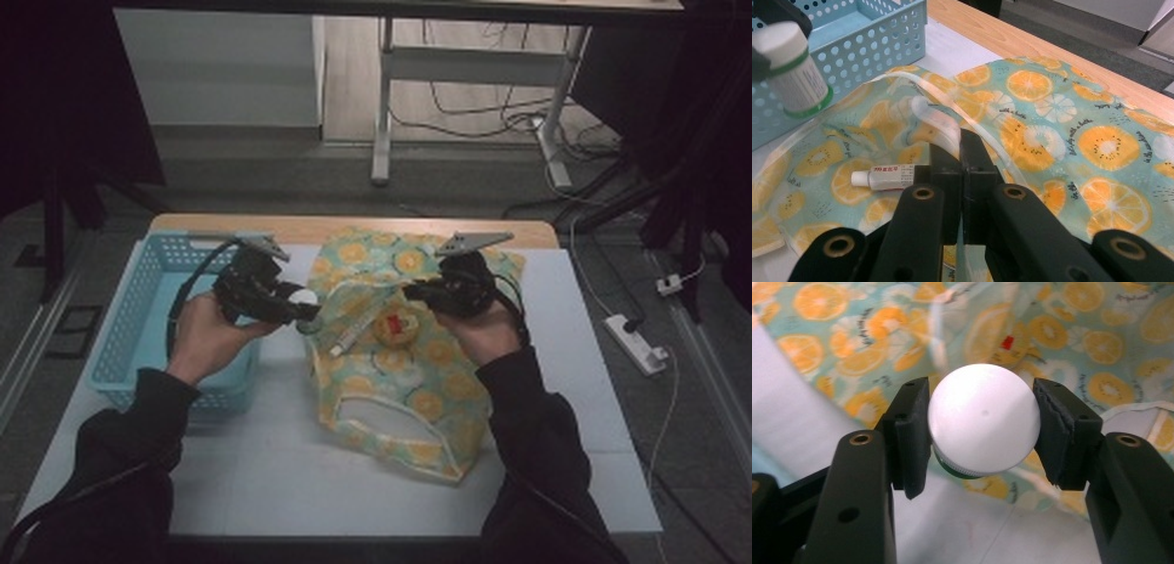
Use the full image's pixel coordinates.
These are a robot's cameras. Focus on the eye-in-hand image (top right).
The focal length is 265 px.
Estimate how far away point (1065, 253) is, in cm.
5.1
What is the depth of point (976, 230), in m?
0.08
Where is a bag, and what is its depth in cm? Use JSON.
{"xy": [1062, 112], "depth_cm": 27.5}
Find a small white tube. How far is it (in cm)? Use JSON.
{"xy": [885, 175], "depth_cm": 23.3}
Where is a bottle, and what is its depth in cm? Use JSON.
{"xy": [794, 66], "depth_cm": 16.7}
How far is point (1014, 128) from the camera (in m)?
0.27
